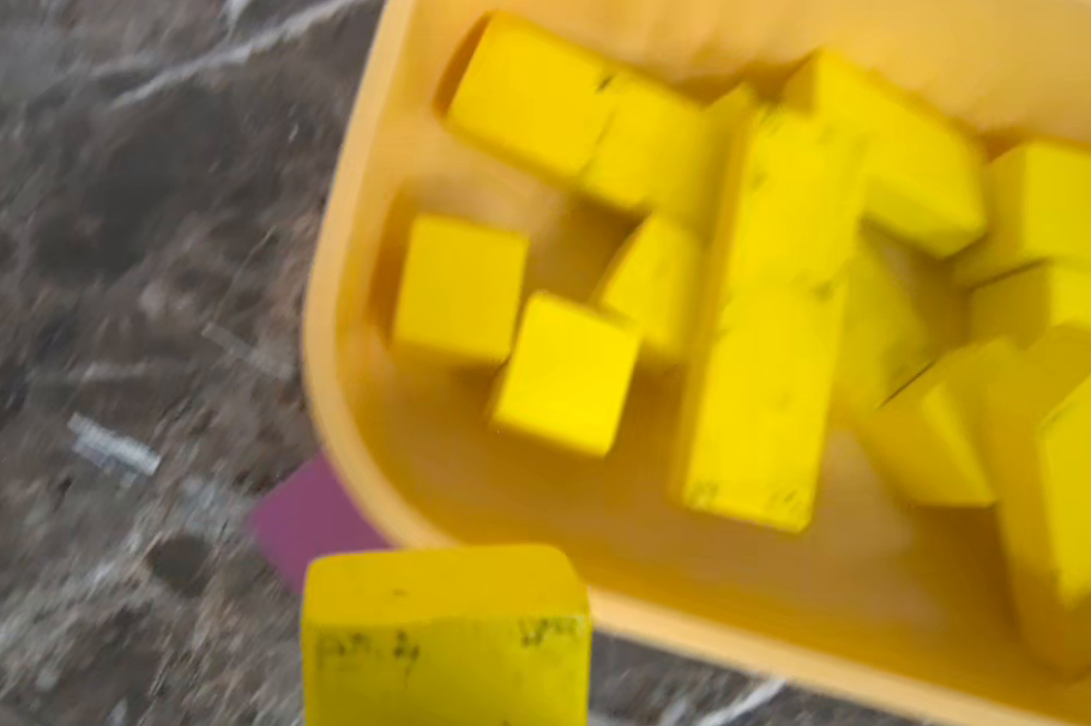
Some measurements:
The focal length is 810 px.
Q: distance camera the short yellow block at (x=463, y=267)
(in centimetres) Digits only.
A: 20.0
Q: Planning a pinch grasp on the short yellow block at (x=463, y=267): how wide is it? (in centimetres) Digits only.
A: 2.9
